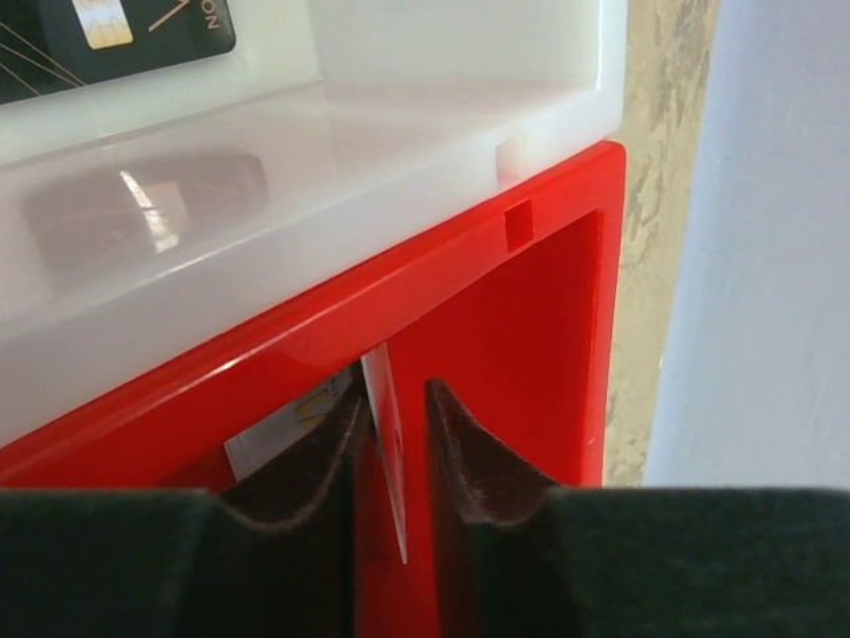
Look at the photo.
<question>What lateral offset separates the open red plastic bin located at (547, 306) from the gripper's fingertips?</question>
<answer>1.3 inches right or so.</answer>
